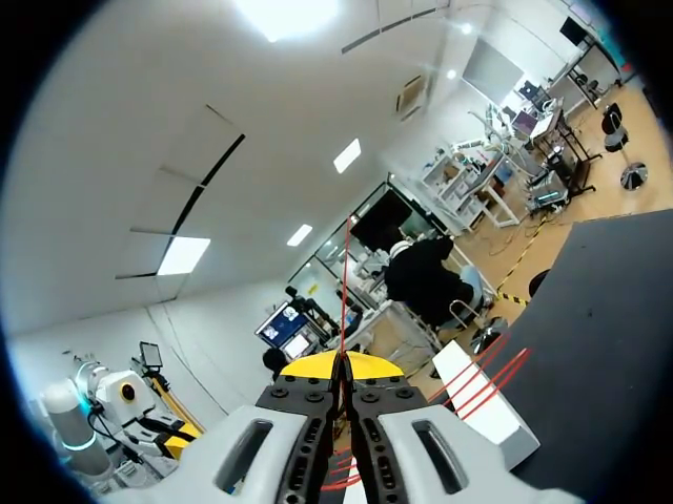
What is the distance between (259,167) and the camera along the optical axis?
85.36 inches

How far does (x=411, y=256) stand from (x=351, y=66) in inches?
82.95

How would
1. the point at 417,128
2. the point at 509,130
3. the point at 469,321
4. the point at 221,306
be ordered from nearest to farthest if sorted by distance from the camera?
the point at 469,321 < the point at 509,130 < the point at 221,306 < the point at 417,128

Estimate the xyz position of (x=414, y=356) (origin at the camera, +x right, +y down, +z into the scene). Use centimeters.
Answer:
(79.0, 108.8, 216.2)

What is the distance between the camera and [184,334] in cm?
225.3

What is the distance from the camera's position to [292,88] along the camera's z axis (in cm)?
154.7

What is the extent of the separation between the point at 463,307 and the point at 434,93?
4.58 metres

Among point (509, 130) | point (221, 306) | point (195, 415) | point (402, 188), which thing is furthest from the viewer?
point (402, 188)

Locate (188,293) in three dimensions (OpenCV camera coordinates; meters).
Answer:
(-2.385, 0.566, 2.811)

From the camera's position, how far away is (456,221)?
432.6 centimetres

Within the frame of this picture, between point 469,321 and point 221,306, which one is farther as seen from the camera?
point 221,306

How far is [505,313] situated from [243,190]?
2873 millimetres

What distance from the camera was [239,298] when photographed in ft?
13.08

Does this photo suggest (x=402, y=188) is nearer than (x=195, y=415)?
No

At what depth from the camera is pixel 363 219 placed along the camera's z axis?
86.27 inches

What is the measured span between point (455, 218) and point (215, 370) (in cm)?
502.0

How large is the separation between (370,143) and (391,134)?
28.28 inches

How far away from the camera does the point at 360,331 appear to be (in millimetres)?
1867

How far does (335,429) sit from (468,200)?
4582mm

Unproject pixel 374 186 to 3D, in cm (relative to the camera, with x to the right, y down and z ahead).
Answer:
(88.8, -194.2, 584.0)

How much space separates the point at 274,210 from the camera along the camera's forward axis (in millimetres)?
3233

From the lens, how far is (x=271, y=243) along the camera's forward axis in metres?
4.04
